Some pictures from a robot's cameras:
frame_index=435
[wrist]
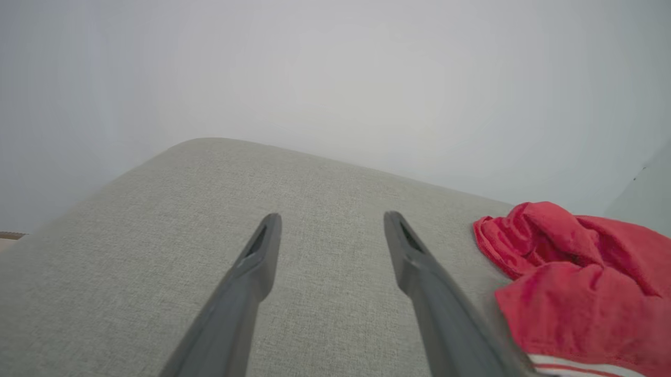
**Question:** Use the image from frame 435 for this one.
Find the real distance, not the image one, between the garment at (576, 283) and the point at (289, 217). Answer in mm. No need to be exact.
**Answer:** Somewhere around 276mm.

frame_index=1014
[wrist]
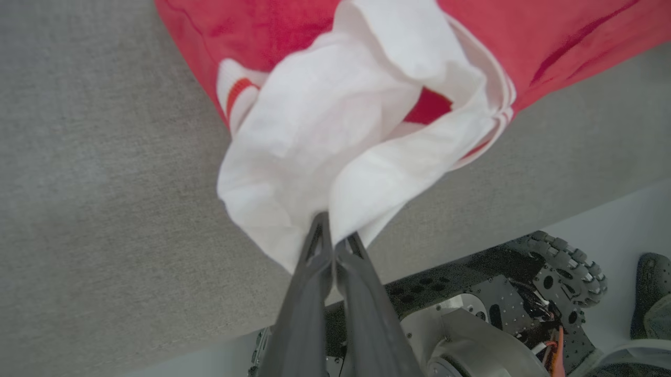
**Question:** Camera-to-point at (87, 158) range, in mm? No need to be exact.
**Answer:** I'd say 123mm.

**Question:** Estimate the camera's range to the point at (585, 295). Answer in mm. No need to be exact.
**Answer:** Maybe 429mm.

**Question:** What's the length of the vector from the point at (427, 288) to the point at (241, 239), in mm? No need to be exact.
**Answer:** That's roughly 363mm.

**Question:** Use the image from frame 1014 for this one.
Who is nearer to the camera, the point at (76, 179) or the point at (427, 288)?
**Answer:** The point at (76, 179) is in front.

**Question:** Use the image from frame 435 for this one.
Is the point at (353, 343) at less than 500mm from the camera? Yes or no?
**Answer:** Yes.

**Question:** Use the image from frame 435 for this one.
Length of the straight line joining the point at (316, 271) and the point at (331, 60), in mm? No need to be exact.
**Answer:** Somewhere around 435mm.

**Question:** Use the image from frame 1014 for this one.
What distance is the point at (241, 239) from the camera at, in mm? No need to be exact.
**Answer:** It's 146mm away.

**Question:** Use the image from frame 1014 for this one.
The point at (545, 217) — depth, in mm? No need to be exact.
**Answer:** Roughly 226mm from the viewpoint.

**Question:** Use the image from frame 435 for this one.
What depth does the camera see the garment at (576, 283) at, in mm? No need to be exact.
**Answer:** It's 204mm away.

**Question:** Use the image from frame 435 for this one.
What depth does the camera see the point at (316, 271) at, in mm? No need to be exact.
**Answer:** About 243mm.

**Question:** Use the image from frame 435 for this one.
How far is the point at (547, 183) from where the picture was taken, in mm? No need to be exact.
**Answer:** I'd say 628mm.

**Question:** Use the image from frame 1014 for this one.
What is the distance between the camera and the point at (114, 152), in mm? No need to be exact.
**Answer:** It's about 125mm away.

